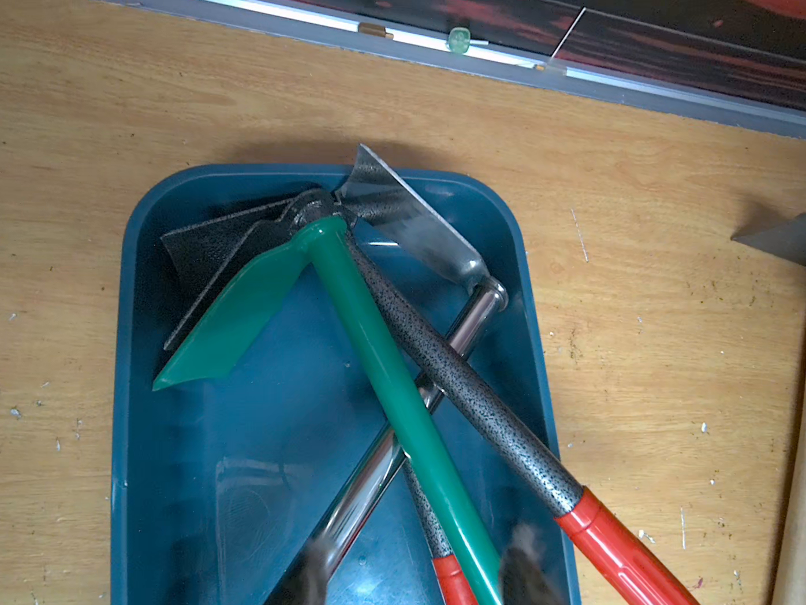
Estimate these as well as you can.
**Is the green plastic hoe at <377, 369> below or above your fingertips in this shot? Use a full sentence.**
In the shot, the green plastic hoe at <377, 369> is above the fingertips.

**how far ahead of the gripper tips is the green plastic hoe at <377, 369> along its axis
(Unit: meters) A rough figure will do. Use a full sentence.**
Only counting the approach direction, the green plastic hoe at <377, 369> is forward of the fingertip plane by 0.12 m.

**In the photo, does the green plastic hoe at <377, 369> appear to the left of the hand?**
Yes.

